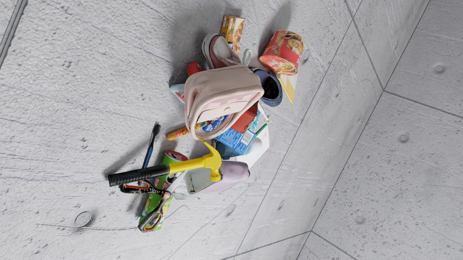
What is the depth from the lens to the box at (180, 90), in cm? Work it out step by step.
Edges: (188, 63), (221, 120)
Actual span parallel to the image plane ≈ 18.4 cm
Span in the image = sqrt((221 - 188)^2 + (120 - 63)^2) = 66 px
Focal length ≈ 330 px
Depth = focal length * actual span / span in the image = 330 * 18.4 / 66 = 92.0 cm
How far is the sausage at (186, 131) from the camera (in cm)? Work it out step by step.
Edges: (166, 138), (207, 122)
Actual span parallel to the image plane ≈ 13.0 cm
Span in the image = sqrt((207 - 166)^2 + (138 - 122)^2) = 44 px
Depth = focal length * actual span / span in the image = 330 * 13.0 / 44 = 97.5 cm
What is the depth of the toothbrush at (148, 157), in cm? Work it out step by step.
Edges: (158, 123), (138, 184)
Actual span parallel to the image plane ≈ 17.6 cm
Span in the image = sqrt((158 - 138)^2 + (184 - 123)^2) = 64 px
Depth = focal length * actual span / span in the image = 330 * 17.6 / 64 = 90.8 cm
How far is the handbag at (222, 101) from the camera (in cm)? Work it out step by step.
Edges: (184, 92), (263, 92)
Actual span parallel to the image plane ≈ 21.1 cm
Span in the image = 263 - 184 = 79 px
Depth = focal length * actual span / span in the image = 330 * 21.1 / 79 = 88.1 cm
